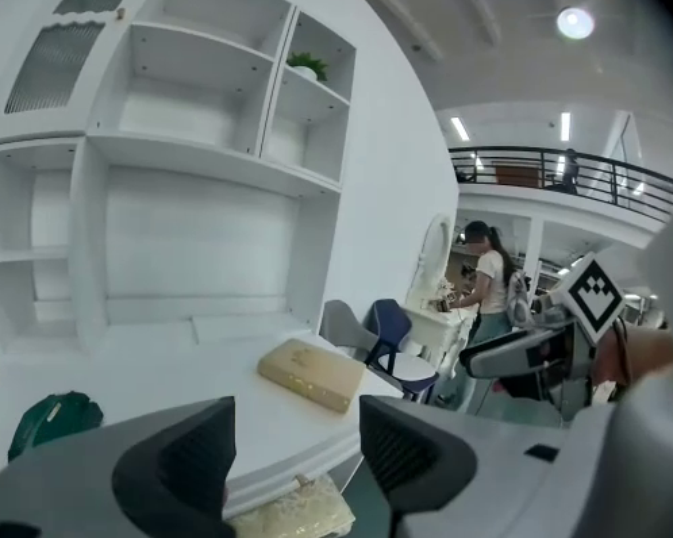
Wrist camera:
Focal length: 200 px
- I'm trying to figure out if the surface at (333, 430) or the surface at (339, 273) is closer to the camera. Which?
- the surface at (333, 430)
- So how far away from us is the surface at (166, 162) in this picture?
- 43.2 centimeters
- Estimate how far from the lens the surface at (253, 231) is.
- 73.3 centimeters
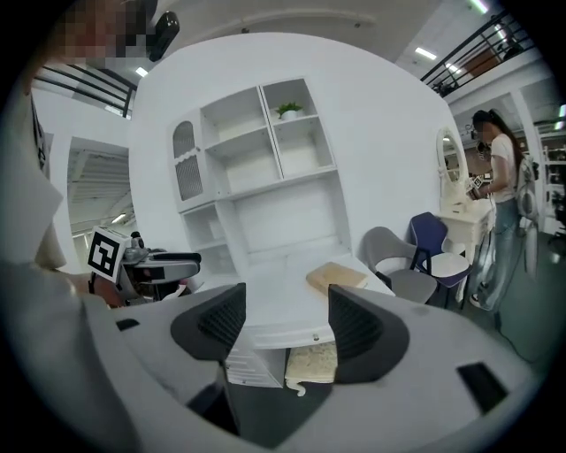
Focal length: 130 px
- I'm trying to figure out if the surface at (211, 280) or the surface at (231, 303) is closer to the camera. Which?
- the surface at (231, 303)
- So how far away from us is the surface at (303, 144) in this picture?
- 85.6 centimeters
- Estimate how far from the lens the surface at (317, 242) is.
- 95.8 centimeters
